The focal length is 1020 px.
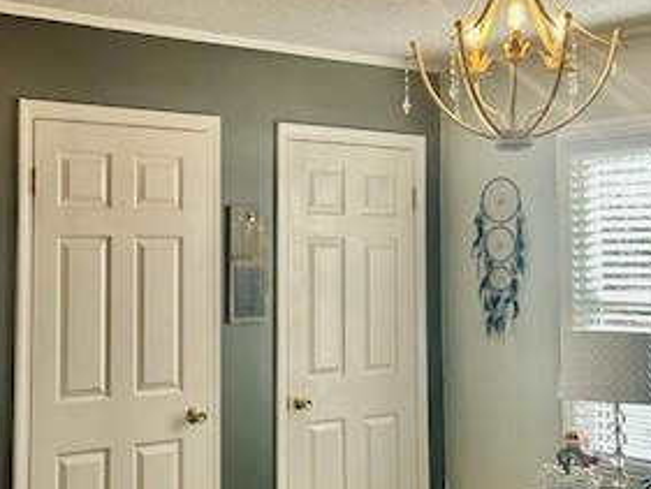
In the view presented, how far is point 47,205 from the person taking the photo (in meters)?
3.65

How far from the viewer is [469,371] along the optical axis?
16.2ft

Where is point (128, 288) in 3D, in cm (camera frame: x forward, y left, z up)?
(388, 76, -17)

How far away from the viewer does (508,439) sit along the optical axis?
4.78 meters

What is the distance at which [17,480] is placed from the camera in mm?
3564

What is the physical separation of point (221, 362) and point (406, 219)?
1.23 m

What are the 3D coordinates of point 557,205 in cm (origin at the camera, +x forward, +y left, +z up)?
(457, -98, 17)

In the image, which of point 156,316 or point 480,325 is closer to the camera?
point 156,316

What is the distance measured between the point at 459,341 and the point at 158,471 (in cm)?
169

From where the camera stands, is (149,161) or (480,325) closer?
(149,161)

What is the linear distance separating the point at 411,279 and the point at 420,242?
18 centimetres

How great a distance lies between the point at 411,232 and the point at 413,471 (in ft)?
3.62

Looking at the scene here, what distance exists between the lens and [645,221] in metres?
4.30

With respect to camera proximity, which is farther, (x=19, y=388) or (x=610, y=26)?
(x=610, y=26)

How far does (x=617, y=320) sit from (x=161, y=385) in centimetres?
188

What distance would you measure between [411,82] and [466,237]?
2.56 feet

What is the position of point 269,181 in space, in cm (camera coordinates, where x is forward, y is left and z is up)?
(437, 24, 27)

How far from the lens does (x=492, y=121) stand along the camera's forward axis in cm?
240

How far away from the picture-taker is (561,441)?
15.0ft

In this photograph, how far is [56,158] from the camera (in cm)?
367

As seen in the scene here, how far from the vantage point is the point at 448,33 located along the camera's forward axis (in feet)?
14.0
